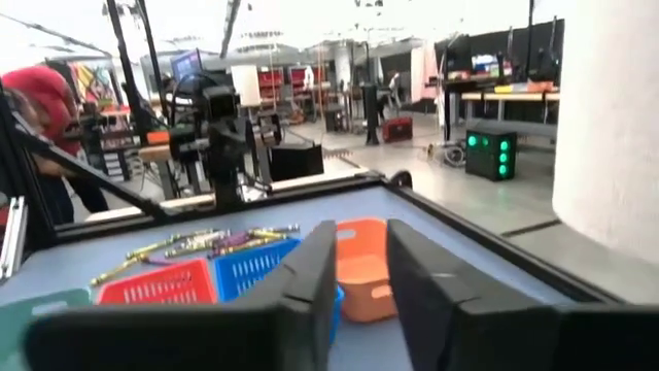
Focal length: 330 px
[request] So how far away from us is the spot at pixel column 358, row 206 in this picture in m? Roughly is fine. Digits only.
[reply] 0.7
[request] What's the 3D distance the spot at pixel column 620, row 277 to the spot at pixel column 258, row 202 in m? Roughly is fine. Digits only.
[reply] 2.0
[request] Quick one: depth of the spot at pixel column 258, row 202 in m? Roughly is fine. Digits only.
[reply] 0.8
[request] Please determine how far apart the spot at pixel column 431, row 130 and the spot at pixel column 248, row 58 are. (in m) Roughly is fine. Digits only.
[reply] 3.0
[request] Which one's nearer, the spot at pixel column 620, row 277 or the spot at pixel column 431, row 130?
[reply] spot at pixel column 620, row 277
